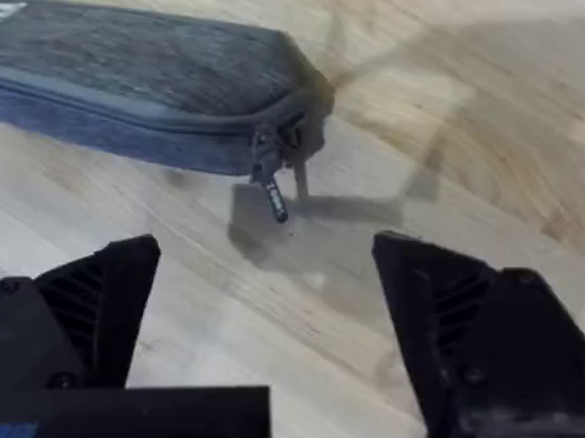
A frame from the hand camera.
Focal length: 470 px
The camera is separated from the spot at pixel (34, 228) by 34 cm.
A straight line from the spot at pixel (332, 245) to the spot at pixel (275, 118) would be 10 cm long.
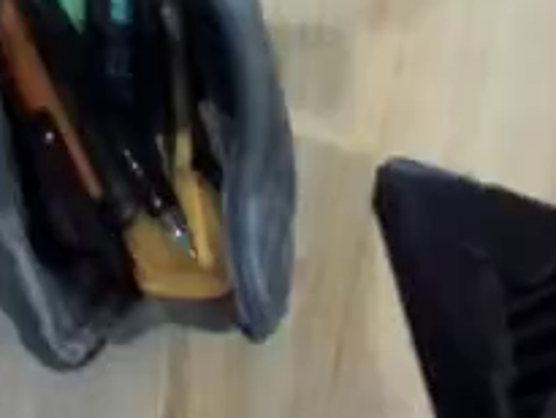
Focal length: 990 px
The camera is separated from the spot at pixel (462, 123) by 36 cm.
A straight line from the spot at pixel (104, 9) to the spot at pixel (462, 123) would be 14 cm long.
